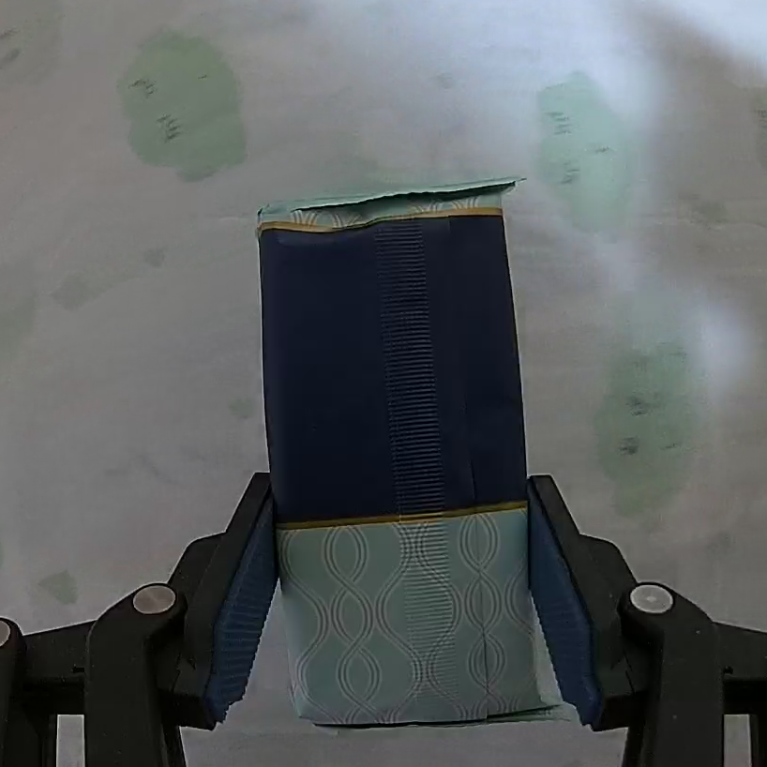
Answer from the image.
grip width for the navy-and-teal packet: 0.049m
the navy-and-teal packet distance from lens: 0.110m
